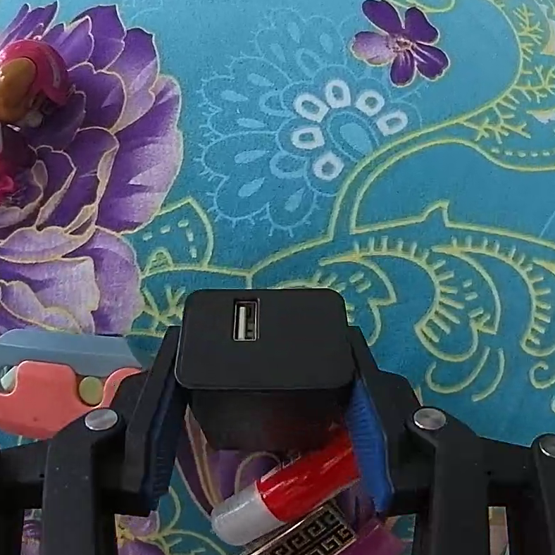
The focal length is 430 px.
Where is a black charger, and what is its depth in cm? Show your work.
Location: (263, 361)
Endpoints: (175, 370), (354, 370)
Span in the image = 354 − 175 = 179 px
Actual span ≈ 4.2 cm
Distance = focal length × actual span / span in the image = 430 × 4.2 / 179 = 10.1 cm
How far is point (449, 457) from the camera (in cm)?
6.4
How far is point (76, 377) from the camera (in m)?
0.135
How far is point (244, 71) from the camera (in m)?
0.177
